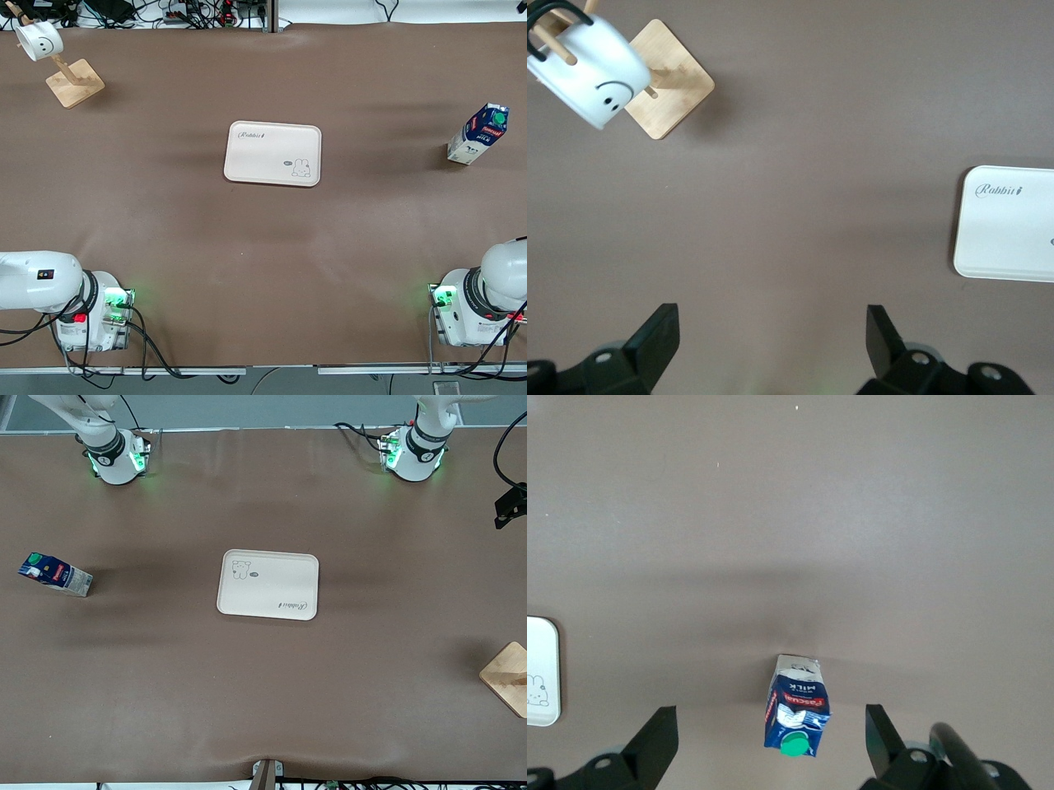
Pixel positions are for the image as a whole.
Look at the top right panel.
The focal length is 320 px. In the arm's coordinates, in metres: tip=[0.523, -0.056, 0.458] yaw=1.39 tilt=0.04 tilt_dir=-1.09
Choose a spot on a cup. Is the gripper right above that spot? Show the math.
Cup: at (593, 74)
Spot straight below the gripper: (796, 206)
Gap right in the image ≈ -0.196 m
Gap up in the image ≈ 0.175 m
Image right, in the arm's axes = (cos(yaw), sin(yaw)) = (cos(1.39), sin(1.39)) = (0.180, 0.984)
Image up, in the arm's axes = (-sin(yaw), cos(yaw)) = (-0.984, 0.180)
Move = gap right × image right + gap up × image up = -0.196 × (0.180, 0.984) + 0.175 × (-0.984, 0.180) = (-0.207, -0.161) m
Target = tip + move = (0.523, -0.056) + (-0.207, -0.161) = (0.316, -0.217) m
Length of the move = √((-0.207)² + (-0.161)²) = 0.262 m
Lined up (within 0.02 m)? 0.262 ≥ 0.02, so no
